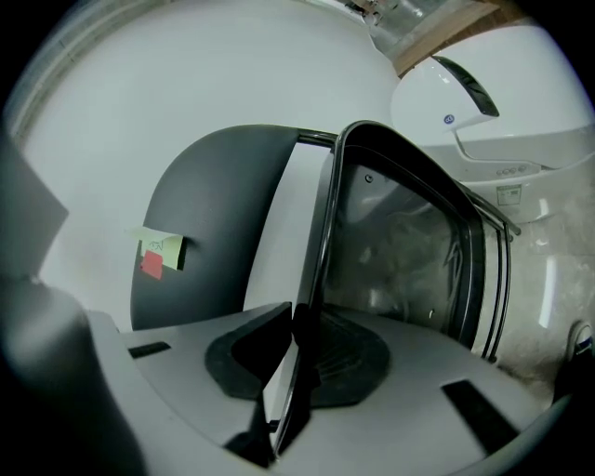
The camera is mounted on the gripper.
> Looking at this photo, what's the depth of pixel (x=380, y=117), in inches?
15.2 in
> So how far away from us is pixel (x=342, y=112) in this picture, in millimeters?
335 mm
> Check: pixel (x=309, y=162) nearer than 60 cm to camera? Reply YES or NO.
YES
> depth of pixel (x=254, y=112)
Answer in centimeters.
26.2 cm
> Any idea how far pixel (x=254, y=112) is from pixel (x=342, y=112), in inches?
10.3 in
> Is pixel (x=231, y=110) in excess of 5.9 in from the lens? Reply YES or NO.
YES
